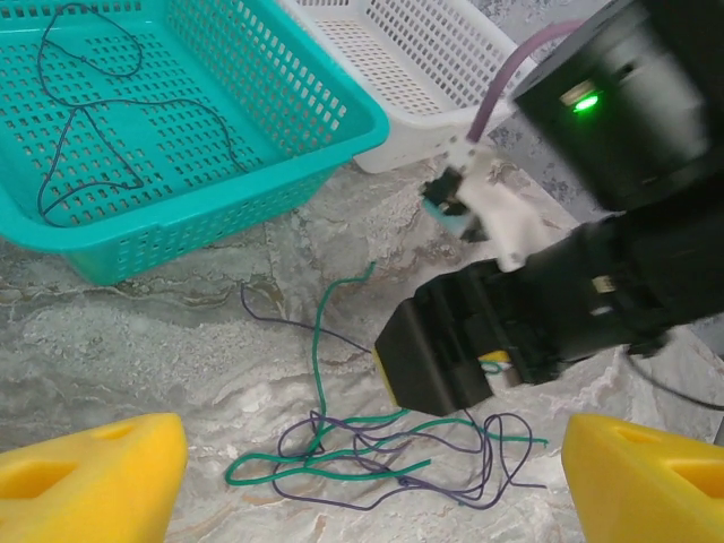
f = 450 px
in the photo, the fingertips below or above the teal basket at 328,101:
below
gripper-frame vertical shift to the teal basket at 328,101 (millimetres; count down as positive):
-41
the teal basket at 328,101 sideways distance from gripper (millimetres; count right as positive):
-37
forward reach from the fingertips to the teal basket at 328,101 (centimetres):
32.4
